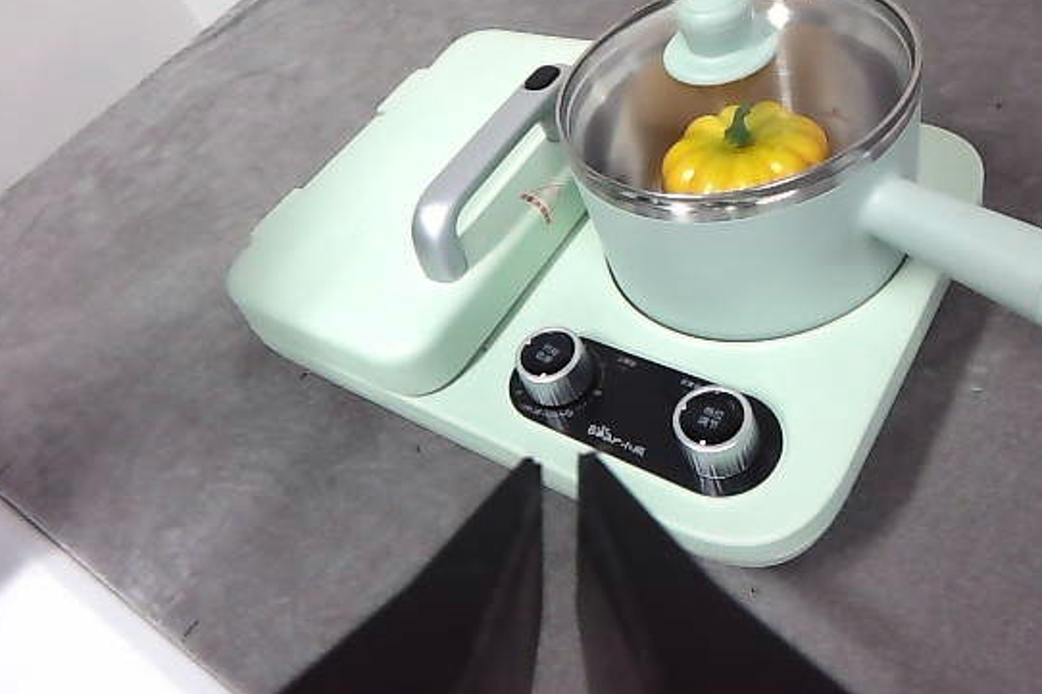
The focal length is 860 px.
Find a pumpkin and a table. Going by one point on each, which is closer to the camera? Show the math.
Pumpkin: at (744, 150), depth ≈ 40.4 cm
Table: at (156, 339), depth ≈ 61.3 cm
Comparison: 40.4 < 61.3
Closer: pumpkin
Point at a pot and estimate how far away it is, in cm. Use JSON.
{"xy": [752, 252], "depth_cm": 35.0}
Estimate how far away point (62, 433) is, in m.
0.578
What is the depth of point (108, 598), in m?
0.476
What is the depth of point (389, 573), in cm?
43.4
